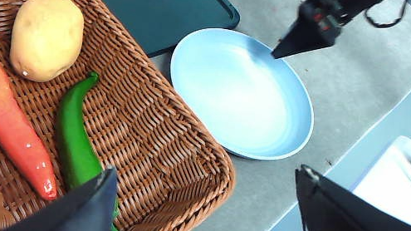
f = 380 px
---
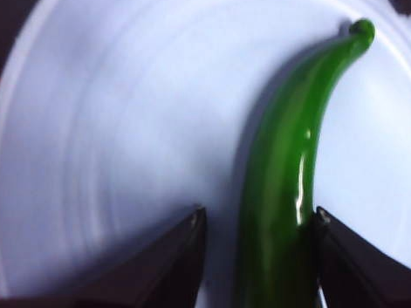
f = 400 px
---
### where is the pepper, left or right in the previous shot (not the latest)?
left

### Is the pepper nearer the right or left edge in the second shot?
right

